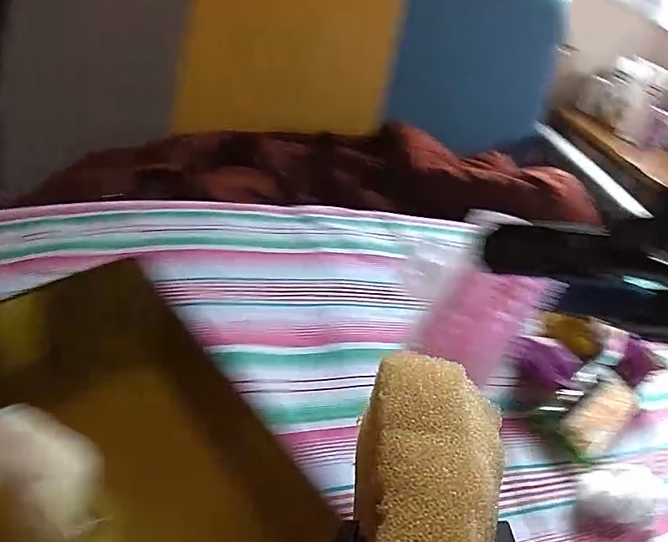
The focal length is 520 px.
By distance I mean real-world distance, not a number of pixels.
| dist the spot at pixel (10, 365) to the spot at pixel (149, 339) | 3.8 inches |
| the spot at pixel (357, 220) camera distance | 19.7 inches |
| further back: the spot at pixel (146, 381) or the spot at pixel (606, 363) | The spot at pixel (606, 363) |
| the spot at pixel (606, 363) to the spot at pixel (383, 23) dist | 30.9 inches |
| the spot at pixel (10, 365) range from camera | 10.8 inches |
